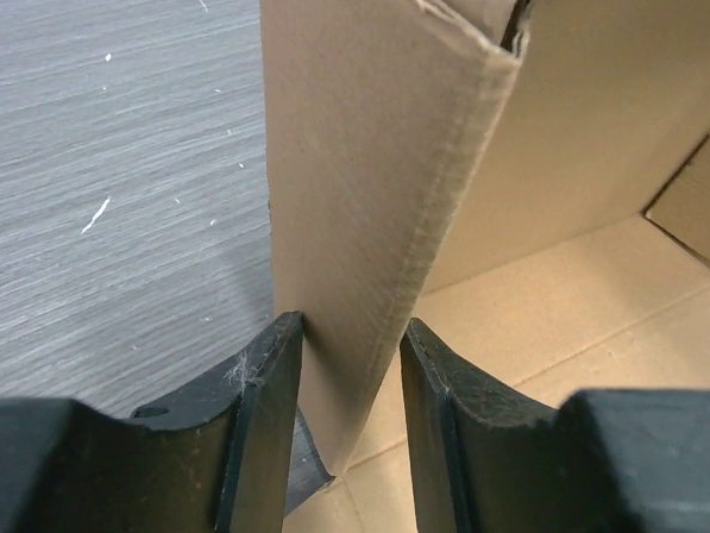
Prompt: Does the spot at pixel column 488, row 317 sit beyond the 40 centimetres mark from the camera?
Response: no

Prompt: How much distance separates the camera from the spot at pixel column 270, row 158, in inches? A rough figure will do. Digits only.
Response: 5

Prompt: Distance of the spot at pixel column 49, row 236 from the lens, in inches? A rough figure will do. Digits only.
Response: 9

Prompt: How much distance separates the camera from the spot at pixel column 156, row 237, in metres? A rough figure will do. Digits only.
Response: 0.25

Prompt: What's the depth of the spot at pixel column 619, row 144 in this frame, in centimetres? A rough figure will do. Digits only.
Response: 22

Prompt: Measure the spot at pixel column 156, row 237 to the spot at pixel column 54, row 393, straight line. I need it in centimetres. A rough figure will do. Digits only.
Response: 9

